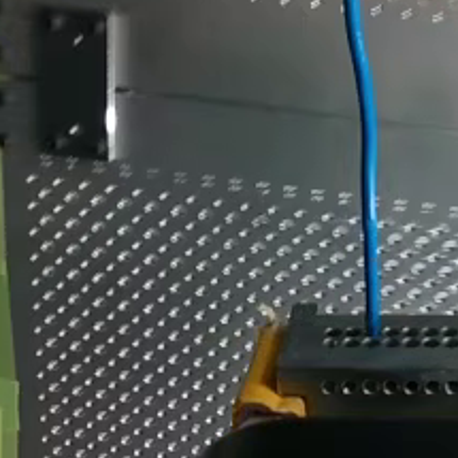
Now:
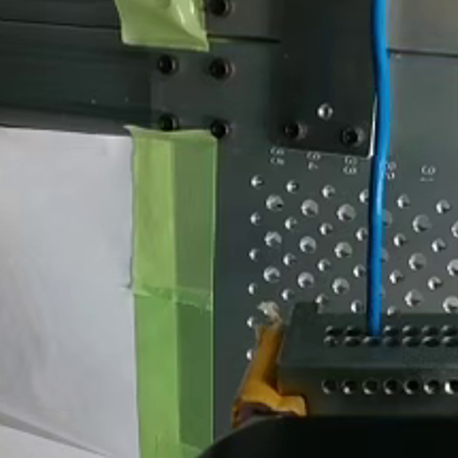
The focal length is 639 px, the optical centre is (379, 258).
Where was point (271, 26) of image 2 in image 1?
[32, 68]
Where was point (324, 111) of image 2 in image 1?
[76, 130]
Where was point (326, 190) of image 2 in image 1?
[82, 185]
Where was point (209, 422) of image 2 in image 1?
[11, 360]
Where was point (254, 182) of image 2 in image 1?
[29, 179]
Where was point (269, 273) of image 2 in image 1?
[46, 246]
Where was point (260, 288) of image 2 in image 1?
[40, 257]
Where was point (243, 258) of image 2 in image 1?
[25, 236]
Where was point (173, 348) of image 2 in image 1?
out of view
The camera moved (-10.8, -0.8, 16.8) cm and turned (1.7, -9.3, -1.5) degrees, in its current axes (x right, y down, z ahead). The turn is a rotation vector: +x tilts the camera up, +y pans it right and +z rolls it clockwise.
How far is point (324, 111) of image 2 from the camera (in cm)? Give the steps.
In image 1: (76, 130)
Lens distortion: small
Corrected for the turn = (76, 130) rotated by (-1.7, 9.3, 1.5) degrees = (199, 151)
Parallax in x = 199 − 324 = -125 px
Pixels from centre = 199 − 379 = -180 px
Depth = (focal length × move right − pixels from centre × move ahead) / parallax = (639 × (-10.8) − (-180) × 16.8) / (-125) = (-6901.2 − (-3024)) / (-125) = -3877.2 / (-125) = 31.0 cm
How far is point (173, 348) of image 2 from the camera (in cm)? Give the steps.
In image 1: out of view, so can't triangulate
Depth by eye ≈ 37.9 cm
